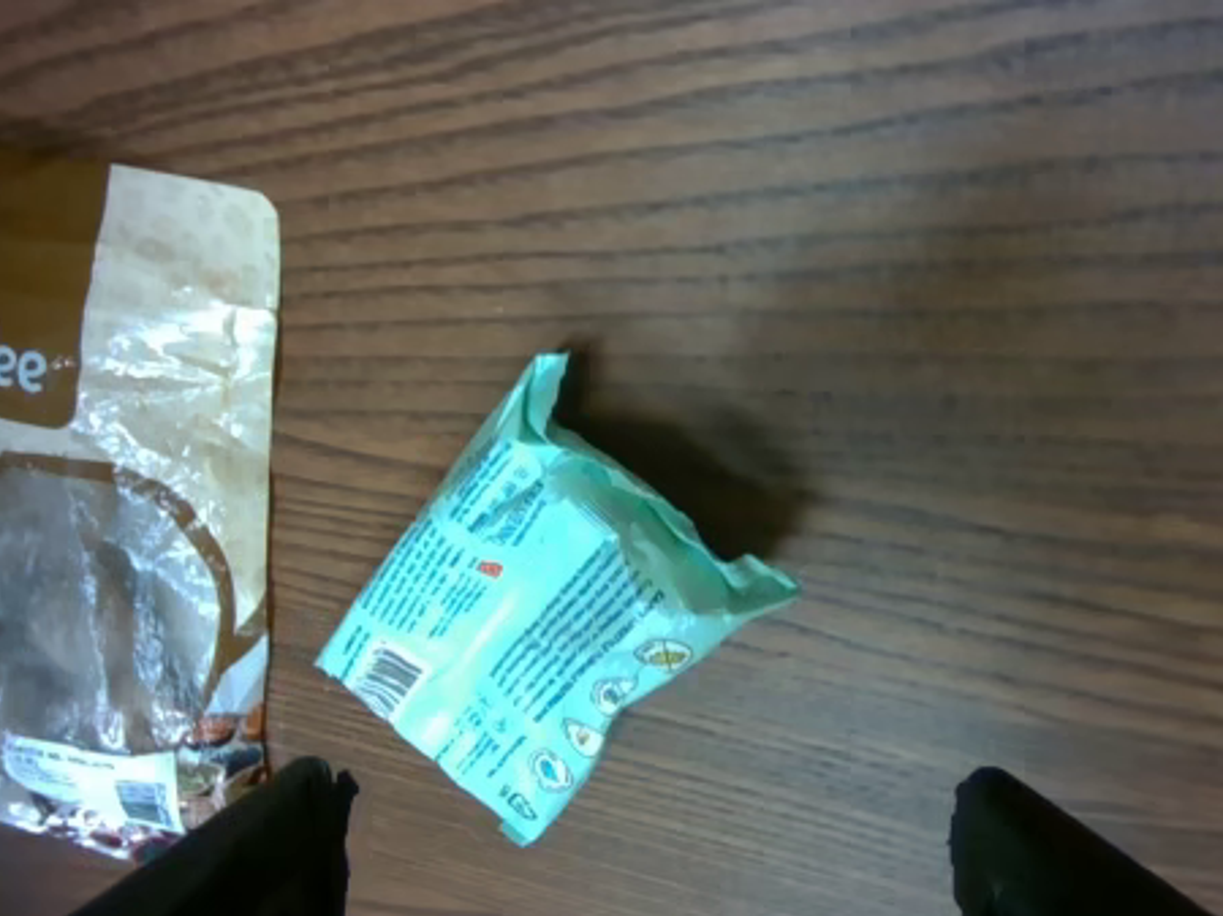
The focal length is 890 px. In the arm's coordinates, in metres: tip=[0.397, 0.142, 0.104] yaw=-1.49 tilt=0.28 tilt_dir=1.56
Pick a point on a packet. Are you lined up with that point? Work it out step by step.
Packet: pixel (553, 596)
Going straight down, the gripper lands at: (811, 454)
Error right in the picture ≈ -0.052 m
Error up in the picture ≈ -0.030 m
Picture right, in the arm's axes = (cos(yaw), sin(yaw)) = (cos(-1.49), sin(-1.49)) = (0.081, -0.997)
Picture up, in the arm's axes = (-sin(yaw), cos(yaw)) = (0.997, 0.081)
Move = error right × picture right + error up × picture up = -0.052 × (0.081, -0.997) + (-0.030) × (0.997, 0.081) = (-0.034, 0.049) m
Goal = tip + move = (0.397, 0.142) + (-0.034, 0.049) = (0.363, 0.191) m
Distance to move = √((-0.034)² + 0.049²) = 0.060 m
Lined up (within 0.02 m)? 0.060 ≥ 0.02, so no
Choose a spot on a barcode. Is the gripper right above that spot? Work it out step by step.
Barcode: pixel (395, 670)
Going straight down, the gripper lands at: (811, 454)
Error right in the picture ≈ -0.102 m
Error up in the picture ≈ -0.065 m
Picture right, in the arm's axes = (cos(yaw), sin(yaw)) = (cos(-1.49), sin(-1.49)) = (0.081, -0.997)
Picture up, in the arm's axes = (-sin(yaw), cos(yaw)) = (0.997, 0.081)
Move = error right × picture right + error up × picture up = -0.102 × (0.081, -0.997) + (-0.065) × (0.997, 0.081) = (-0.073, 0.096) m
Goal = tip + move = (0.397, 0.142) + (-0.073, 0.096) = (0.324, 0.238) m
Distance to move = √((-0.073)² + 0.096²) = 0.121 m
Lined up (within 0.02 m)? 0.121 ≥ 0.02, so no
